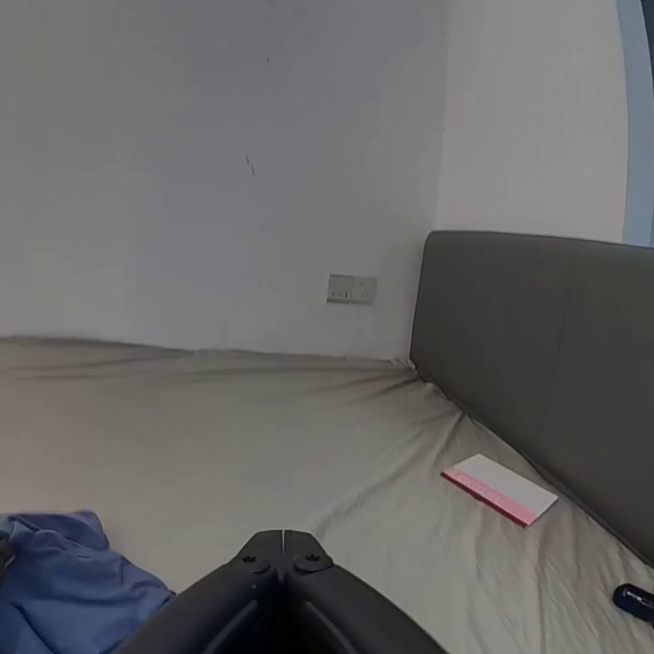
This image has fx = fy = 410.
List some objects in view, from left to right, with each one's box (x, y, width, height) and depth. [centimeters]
- white wall socket: [327, 274, 50, 31]; 142.6 cm
- pink and white box: [442, 455, 115, 72]; 67.5 cm

